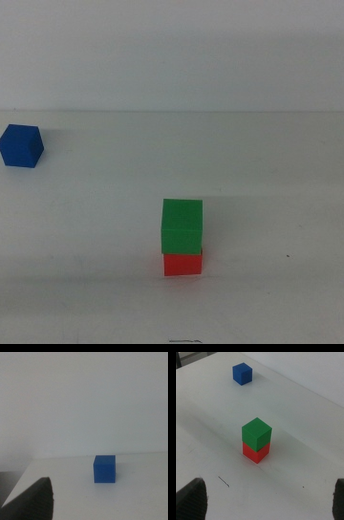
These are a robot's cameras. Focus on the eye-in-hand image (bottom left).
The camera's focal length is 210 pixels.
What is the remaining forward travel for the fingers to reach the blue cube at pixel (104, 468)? 34.0 centimetres.
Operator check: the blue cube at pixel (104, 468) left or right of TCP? Left.
